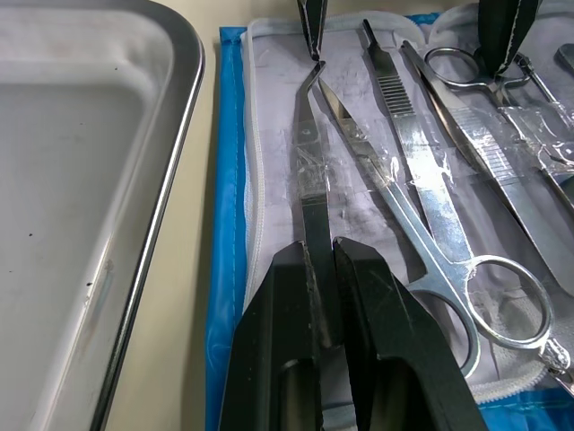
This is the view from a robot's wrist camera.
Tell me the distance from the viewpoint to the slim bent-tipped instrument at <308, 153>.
About 12.8 cm
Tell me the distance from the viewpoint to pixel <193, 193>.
About 13.0 cm
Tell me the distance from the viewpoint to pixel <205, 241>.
About 12.1 cm
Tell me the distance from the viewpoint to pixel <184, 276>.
About 11.4 cm
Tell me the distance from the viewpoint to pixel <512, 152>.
About 12.7 cm
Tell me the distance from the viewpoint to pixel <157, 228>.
About 10.6 cm
